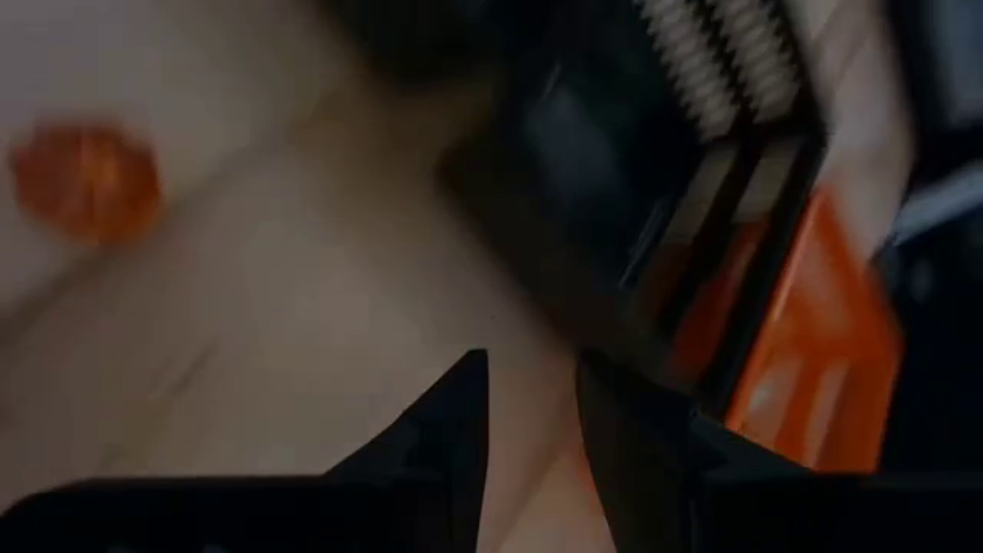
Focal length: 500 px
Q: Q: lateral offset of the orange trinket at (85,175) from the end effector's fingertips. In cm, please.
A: left by 9.1 centimetres
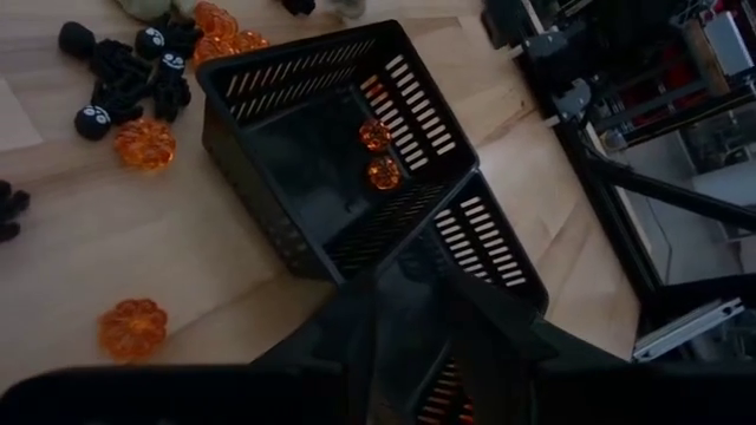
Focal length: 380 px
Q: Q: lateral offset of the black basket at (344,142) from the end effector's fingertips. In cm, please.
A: left by 3.6 centimetres
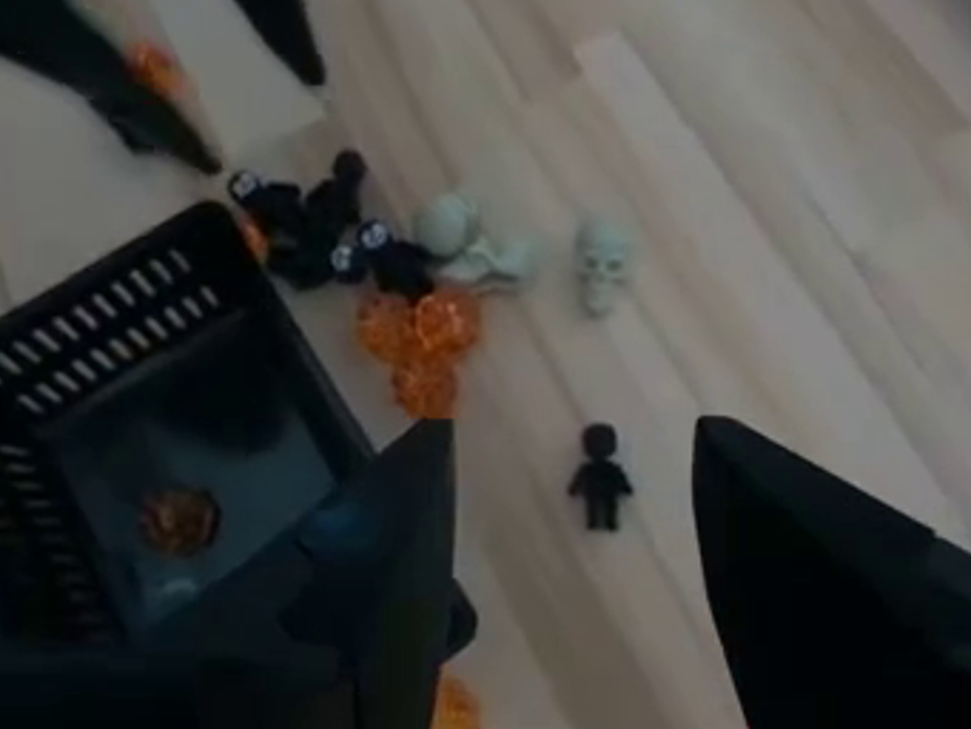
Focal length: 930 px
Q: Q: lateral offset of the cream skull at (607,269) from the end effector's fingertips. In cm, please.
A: right by 3.3 centimetres
